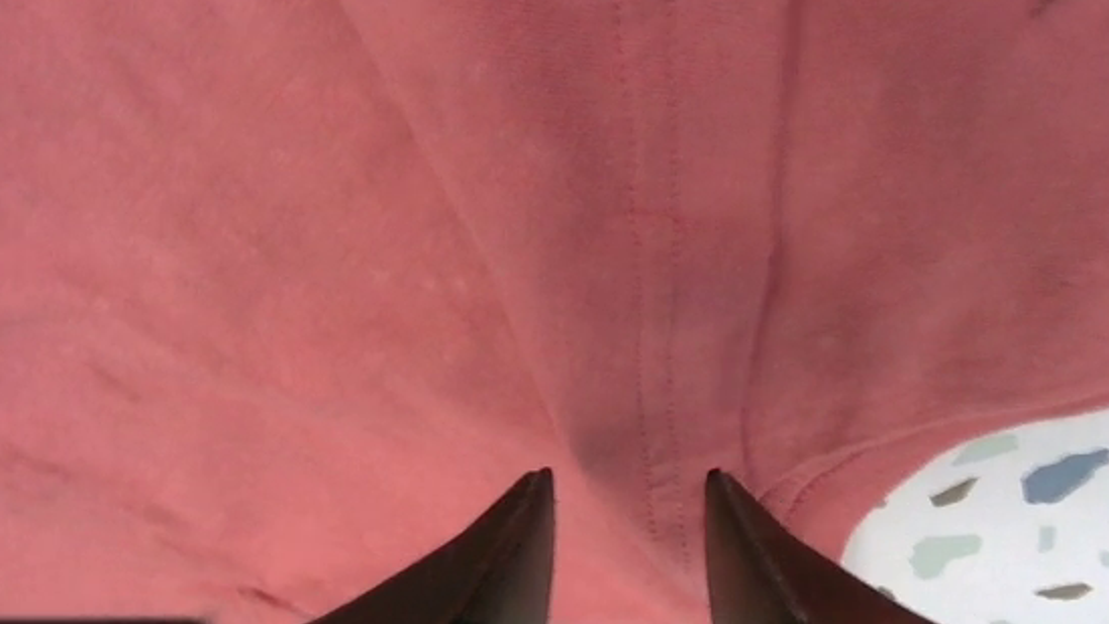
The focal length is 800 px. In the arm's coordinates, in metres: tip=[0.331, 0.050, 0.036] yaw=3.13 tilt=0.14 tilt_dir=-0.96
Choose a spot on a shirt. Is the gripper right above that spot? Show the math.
Shirt: at (376, 152)
Spot straight below the gripper: (636, 401)
Gap right in the image ≈ -0.046 m
Gap up in the image ≈ 0.051 m
Image right, in the arm's axes = (cos(yaw), sin(yaw)) = (cos(3.13), sin(3.13)) = (-1.000, 0.012)
Image up, in the arm's axes = (-sin(yaw), cos(yaw)) = (-0.012, -1.000)
Move = gap right · image right + gap up · image up = -0.046 · (-1.000, 0.012) + 0.051 · (-0.012, -1.000) = (0.045, -0.052) m
Target = tip + move = (0.331, 0.050) + (0.045, -0.052) = (0.376, -0.002) m
Length of the move = √(0.045² + (-0.052)²) = 0.069 m
Lined up (within 0.02 m)? 0.069 ≥ 0.02, so no
